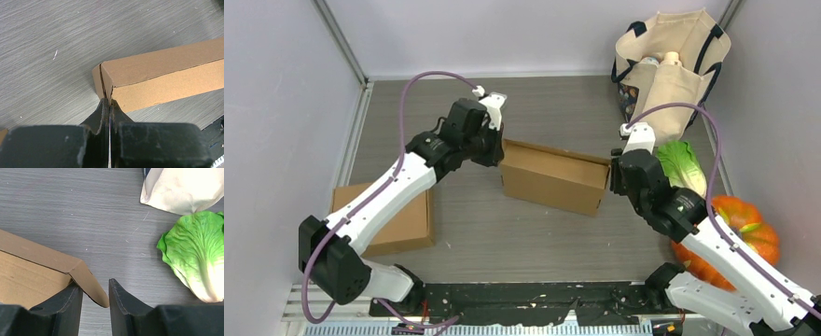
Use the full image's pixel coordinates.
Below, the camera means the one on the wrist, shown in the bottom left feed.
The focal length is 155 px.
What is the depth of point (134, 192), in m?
0.381
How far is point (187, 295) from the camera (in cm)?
34.5
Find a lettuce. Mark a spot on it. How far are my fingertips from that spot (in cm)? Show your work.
Where the fingertips would meet: at (95, 281), depth ≈ 14.9 cm
Lettuce: at (196, 251), depth ≈ 28.5 cm
Forward = object depth - fingertip depth = 28.5 - 14.9 = 13.6 cm
Right of the fingertips ≈ 18.5 cm
Down from the fingertips ≈ -3.9 cm
Total distance = sqrt(forward^2 + right^2 + down^2) = sqrt(13.6^2 + 18.5^2 + (-3.9)^2) = 23.3 cm
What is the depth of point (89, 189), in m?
0.377
